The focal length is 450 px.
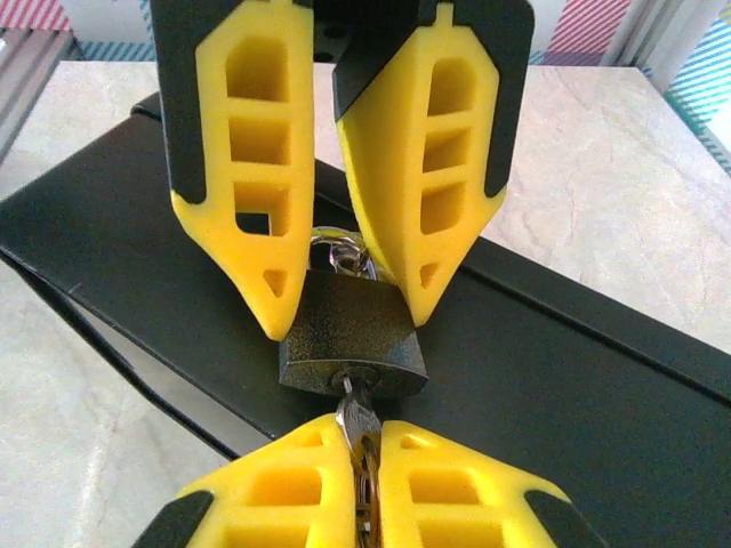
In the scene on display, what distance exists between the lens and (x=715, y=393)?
4.56 inches

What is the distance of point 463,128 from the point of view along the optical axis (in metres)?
0.093

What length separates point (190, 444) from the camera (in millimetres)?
270

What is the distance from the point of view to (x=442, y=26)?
0.276 feet

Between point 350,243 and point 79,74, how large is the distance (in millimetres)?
518

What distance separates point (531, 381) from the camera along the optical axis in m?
0.116

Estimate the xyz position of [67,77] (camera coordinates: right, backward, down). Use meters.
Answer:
(-0.319, -0.486, -0.217)

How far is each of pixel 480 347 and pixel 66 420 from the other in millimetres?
272

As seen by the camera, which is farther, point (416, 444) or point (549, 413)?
point (549, 413)

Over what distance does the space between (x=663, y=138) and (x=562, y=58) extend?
214 millimetres

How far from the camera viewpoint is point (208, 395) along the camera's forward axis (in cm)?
10.8

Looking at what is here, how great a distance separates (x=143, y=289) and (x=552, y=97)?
533mm

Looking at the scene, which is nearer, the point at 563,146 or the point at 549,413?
the point at 549,413

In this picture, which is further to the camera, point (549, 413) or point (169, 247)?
point (169, 247)

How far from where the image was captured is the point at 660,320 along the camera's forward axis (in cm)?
34.5

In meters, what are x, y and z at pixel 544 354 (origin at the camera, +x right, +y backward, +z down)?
(0.050, -0.121, 0.021)

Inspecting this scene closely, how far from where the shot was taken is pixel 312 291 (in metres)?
0.100

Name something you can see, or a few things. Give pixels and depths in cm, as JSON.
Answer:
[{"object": "key", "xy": [355, 412], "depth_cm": 8.6}, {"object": "padlock", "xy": [352, 344], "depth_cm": 9.2}]
